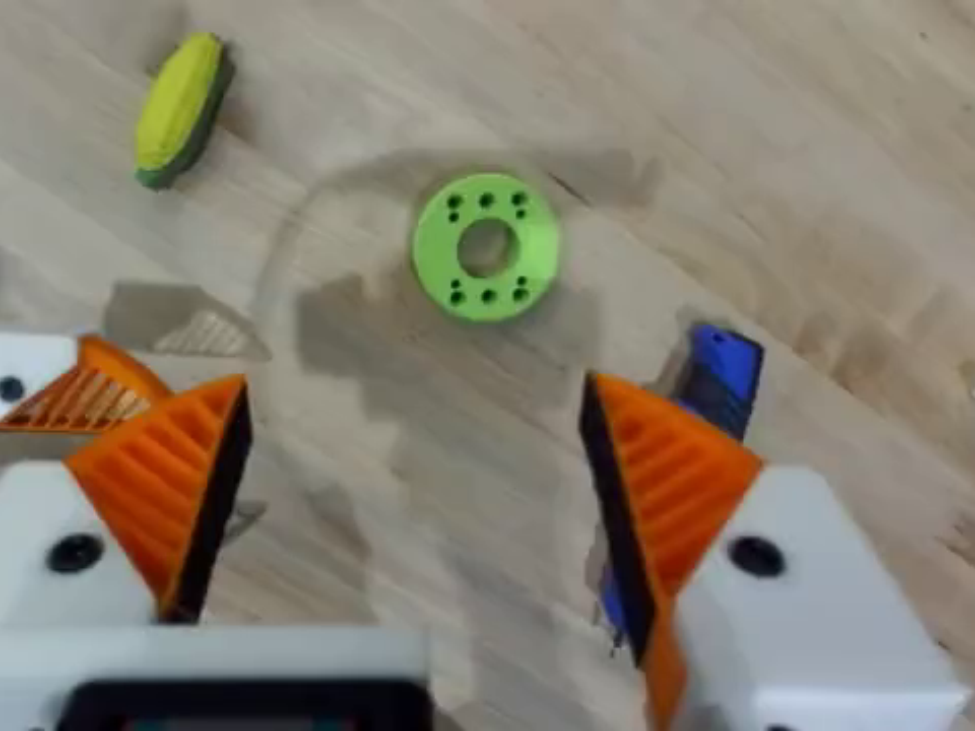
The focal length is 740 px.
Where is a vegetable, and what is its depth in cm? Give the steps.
Location: (179, 106)
Edge pixels: (146, 98), (214, 123)
Span in the image = sqrt((214 - 146)**2 + (123 - 98)**2) = 72 px
Actual span ~ 3.9 cm
Distance = focal length * actual span / span in the image = 740 * 3.9 / 72 = 40.1 cm
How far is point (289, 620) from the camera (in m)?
0.51
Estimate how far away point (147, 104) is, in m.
0.42
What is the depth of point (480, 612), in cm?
51.0
